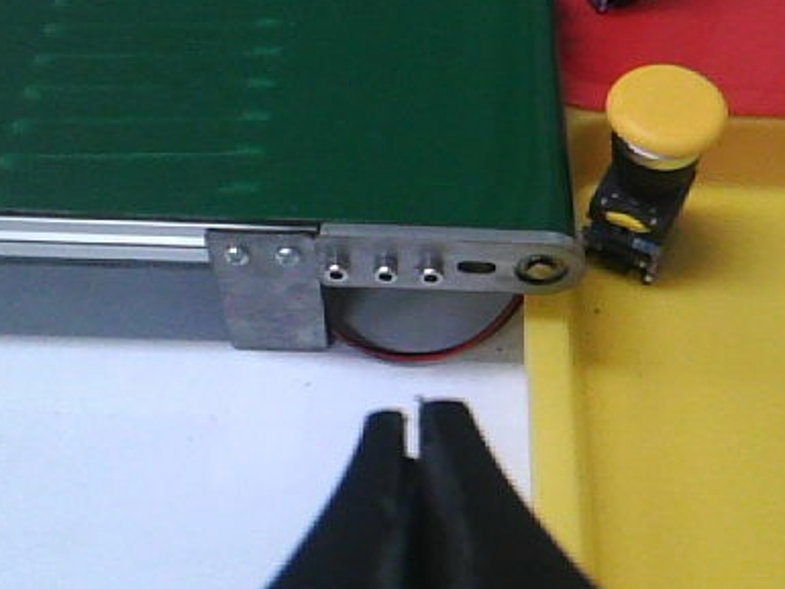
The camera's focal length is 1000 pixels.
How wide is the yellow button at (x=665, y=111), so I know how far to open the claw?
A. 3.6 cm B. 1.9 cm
A. 3.6 cm
